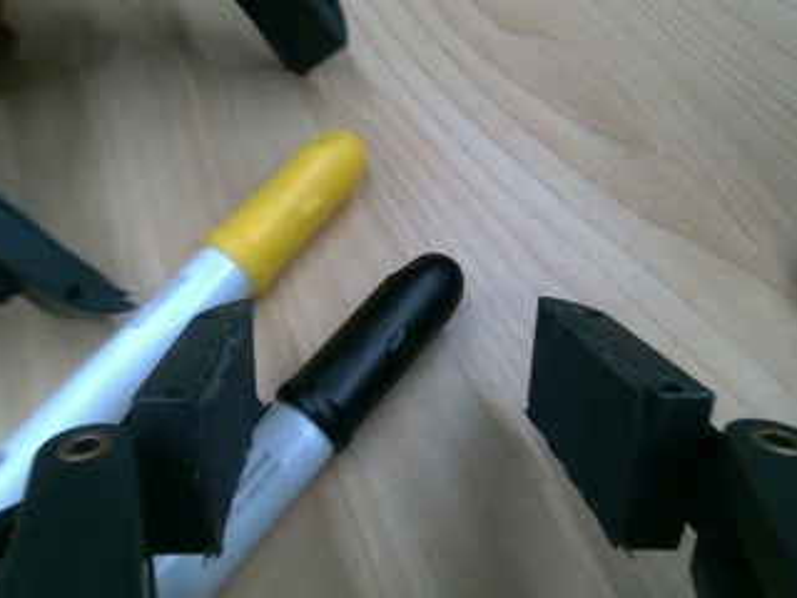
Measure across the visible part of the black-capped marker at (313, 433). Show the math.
True size ≈ 1.4 cm
Edges: (277, 401), (334, 452)
Size in pixels = √((334 − 277)² + (452 − 401)²) = 76 px
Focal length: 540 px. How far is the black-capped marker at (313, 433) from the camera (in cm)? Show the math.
Distance from the camera = focal length × true size / size in pixels = 540 × 1.4 / 76 = 9.9 cm
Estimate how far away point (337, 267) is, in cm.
13.0
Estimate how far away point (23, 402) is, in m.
0.11
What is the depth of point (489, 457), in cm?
10.9
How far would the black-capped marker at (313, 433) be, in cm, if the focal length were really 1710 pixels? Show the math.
Distance from the camera = focal length × true size / size in pixels = 1710 × 1.4 / 76 = 31.5 cm
